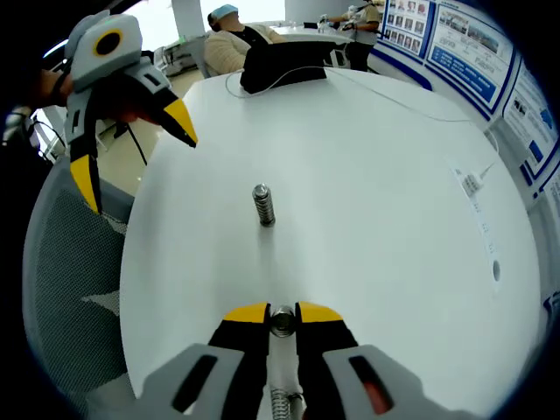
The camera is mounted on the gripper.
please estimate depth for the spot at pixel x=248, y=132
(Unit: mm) 273 mm or so.
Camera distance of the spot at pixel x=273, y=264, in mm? The camera is 178 mm from the spot at pixel x=273, y=264.
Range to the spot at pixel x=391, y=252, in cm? It's roughly 17.8 cm from the lens.
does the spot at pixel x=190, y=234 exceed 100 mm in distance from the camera Yes.
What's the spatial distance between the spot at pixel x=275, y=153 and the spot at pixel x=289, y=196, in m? roughly 0.075 m
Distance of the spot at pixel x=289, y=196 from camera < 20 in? Yes.
